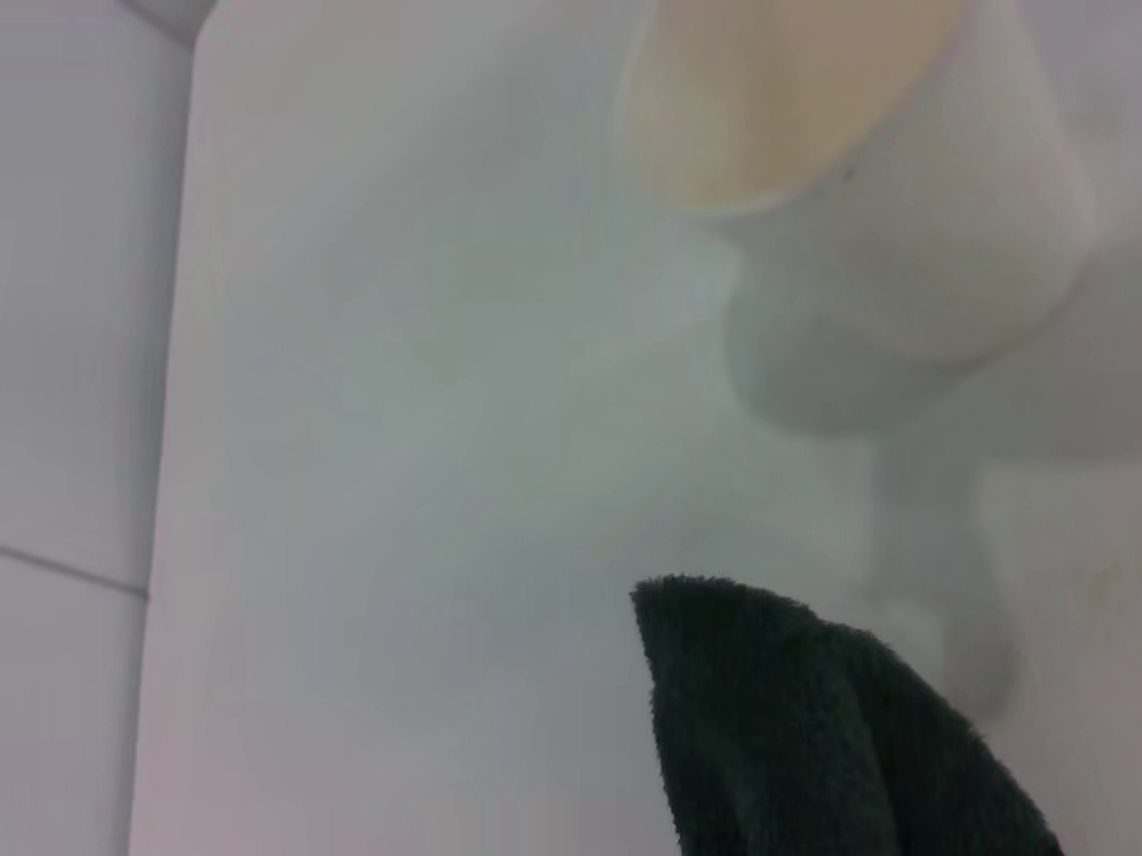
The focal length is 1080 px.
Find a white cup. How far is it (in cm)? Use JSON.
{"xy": [937, 222], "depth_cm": 18.4}
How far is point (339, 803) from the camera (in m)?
0.31
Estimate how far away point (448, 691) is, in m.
0.30
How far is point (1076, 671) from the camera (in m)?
0.20
